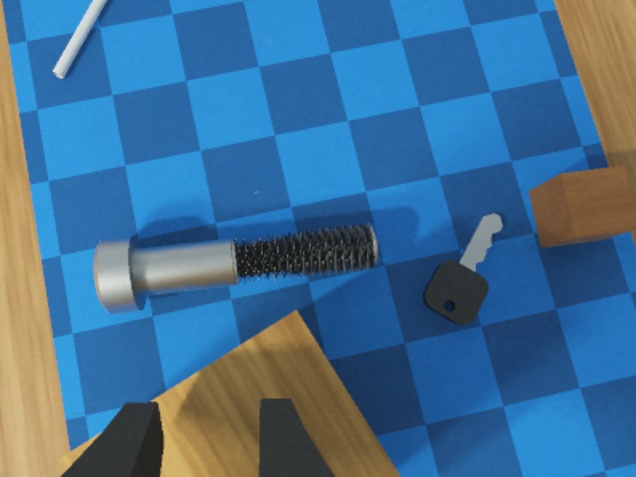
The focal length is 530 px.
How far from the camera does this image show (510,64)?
210 millimetres

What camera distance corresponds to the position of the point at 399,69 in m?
0.205

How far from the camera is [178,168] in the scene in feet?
0.619

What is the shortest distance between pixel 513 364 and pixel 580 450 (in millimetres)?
35

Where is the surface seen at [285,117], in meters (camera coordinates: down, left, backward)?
(-0.045, 0.012, -0.196)

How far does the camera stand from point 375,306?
187 mm

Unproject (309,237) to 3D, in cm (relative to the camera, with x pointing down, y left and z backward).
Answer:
(0.0, 0.3, -17.2)

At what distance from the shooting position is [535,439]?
185mm

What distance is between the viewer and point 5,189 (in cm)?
18.1

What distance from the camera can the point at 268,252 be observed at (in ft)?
0.550

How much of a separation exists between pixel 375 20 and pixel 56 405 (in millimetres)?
181

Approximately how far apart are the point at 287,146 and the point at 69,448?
12.8 centimetres

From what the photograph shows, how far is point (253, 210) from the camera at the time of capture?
0.189 metres

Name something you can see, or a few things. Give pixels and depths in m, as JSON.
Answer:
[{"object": "key", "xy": [463, 277], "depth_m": 0.189}, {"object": "cube", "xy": [228, 439], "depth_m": 0.116}, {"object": "bolt", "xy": [223, 263], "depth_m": 0.164}, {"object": "block", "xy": [583, 207], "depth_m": 0.179}]
